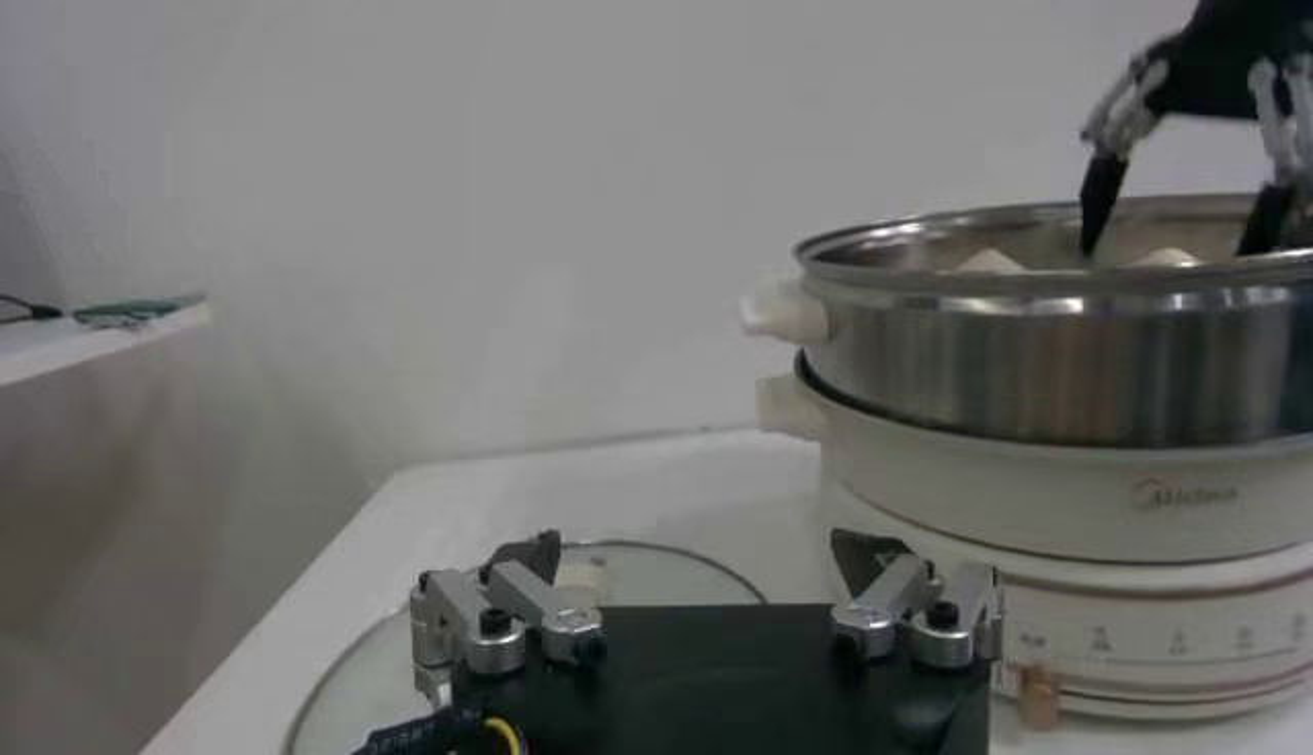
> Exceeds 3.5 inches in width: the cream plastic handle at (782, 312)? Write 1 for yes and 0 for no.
0
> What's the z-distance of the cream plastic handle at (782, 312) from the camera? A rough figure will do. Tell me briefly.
Roughly 15 inches from the viewpoint.
